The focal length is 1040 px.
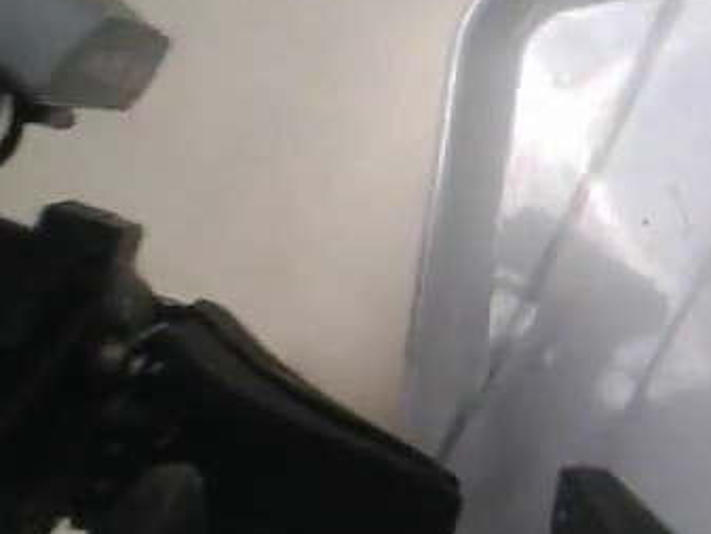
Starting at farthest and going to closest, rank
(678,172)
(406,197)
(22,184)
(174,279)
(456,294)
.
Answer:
1. (22,184)
2. (174,279)
3. (406,197)
4. (456,294)
5. (678,172)

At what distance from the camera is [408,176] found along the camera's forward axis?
1.030ft

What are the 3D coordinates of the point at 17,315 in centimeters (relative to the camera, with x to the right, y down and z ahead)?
(-5.8, 0.8, 18.0)

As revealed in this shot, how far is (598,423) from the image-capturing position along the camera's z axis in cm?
25.2

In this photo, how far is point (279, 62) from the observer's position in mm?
368

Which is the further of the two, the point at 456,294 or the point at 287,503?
the point at 456,294

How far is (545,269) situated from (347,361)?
0.07 meters

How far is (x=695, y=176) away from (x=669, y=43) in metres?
0.04

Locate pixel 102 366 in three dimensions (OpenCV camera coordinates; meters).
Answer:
(-0.045, 0.018, 0.188)

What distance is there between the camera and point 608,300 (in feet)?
0.85

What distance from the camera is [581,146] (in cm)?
27.5

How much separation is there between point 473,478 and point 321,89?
145 millimetres

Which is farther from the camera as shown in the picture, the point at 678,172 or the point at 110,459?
the point at 678,172

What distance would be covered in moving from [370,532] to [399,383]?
9.5cm

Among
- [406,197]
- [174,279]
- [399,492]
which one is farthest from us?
[174,279]

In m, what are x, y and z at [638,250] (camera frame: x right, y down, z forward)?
(0.070, -0.004, 0.256)

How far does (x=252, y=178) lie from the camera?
0.36 meters

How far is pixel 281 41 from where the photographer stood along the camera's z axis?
0.37 m

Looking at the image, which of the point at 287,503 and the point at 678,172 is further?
the point at 678,172

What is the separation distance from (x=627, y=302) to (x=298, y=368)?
0.370 feet

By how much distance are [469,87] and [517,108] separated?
0.02 meters

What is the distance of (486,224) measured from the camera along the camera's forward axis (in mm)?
289

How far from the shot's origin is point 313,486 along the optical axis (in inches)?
7.82
